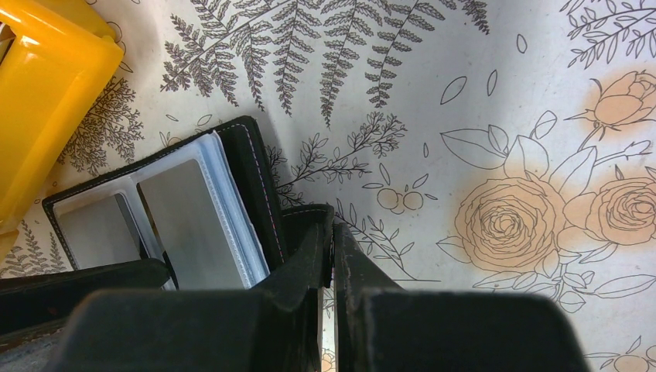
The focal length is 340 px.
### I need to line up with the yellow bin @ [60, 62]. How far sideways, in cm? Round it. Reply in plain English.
The left/right displacement of the yellow bin @ [60, 62] relative to the tool tip is 10 cm left.

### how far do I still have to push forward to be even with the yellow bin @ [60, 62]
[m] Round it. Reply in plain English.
The along-axis distance from the fingertips to the yellow bin @ [60, 62] works out to 0.03 m.

